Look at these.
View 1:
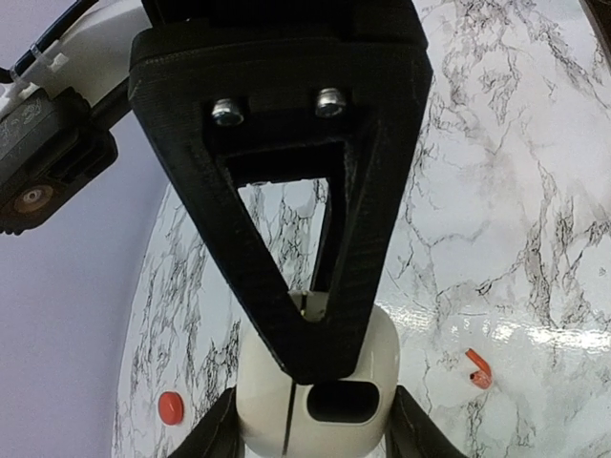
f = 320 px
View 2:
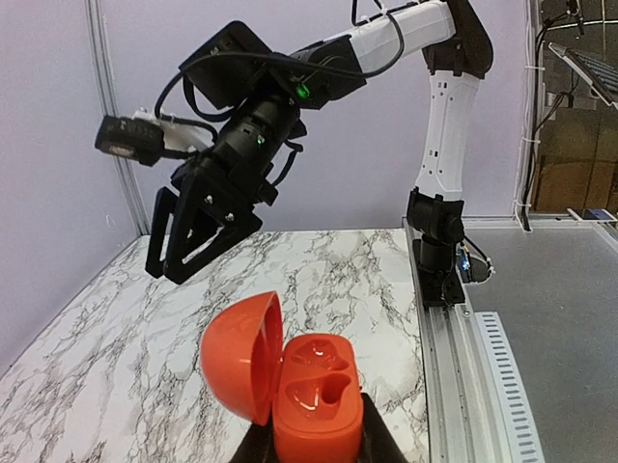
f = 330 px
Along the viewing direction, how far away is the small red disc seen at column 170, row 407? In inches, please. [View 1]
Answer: 14.3
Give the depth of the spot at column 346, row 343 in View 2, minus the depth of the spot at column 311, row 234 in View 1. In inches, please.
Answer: -9.5
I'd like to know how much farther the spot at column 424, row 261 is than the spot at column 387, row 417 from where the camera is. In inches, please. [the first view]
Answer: 6.8
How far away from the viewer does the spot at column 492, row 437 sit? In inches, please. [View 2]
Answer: 10.7
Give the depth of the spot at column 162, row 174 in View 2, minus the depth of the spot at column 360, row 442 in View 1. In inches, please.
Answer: 28.5
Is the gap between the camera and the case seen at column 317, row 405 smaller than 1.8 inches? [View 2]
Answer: no
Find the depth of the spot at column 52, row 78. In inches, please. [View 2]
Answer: 20.5
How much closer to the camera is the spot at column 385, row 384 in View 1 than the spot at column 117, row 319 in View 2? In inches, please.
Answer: 17.4
